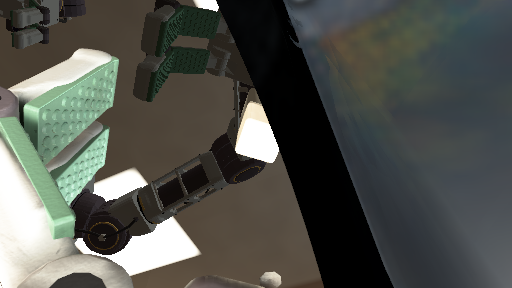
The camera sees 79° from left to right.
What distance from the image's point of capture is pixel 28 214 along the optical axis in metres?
0.053

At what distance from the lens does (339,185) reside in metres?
0.033

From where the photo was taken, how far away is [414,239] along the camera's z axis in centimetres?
2.4

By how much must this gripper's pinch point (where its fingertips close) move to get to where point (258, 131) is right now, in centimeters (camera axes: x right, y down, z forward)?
(0.7, -1.2, 0.7)

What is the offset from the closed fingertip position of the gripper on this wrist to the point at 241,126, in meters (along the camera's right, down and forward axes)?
(-0.001, -0.014, 0.017)

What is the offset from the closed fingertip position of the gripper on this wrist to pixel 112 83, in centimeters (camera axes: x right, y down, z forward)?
(-4.7, -2.8, -2.1)

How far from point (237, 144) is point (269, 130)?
0.017m

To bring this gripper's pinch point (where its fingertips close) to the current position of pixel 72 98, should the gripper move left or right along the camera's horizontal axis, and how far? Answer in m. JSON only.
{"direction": "left", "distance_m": 0.047}

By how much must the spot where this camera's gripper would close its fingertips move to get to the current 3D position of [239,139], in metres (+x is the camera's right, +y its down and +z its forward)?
(-0.002, -0.008, 0.010)

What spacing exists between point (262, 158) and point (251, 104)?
27mm

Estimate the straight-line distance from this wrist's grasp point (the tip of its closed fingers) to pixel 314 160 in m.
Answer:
0.103

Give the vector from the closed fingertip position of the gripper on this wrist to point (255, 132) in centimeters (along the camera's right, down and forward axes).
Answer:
(0.6, -1.1, 0.7)

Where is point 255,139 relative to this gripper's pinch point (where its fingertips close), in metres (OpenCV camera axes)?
(0.006, -0.008, 0.009)

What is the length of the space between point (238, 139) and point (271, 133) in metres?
0.016

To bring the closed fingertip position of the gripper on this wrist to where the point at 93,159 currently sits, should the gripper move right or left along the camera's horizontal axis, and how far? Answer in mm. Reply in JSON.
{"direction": "left", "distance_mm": 58}

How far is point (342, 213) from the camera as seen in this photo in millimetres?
29

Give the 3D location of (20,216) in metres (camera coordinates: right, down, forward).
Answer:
(-0.041, 0.013, 0.055)

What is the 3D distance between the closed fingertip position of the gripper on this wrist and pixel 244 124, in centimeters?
1.6
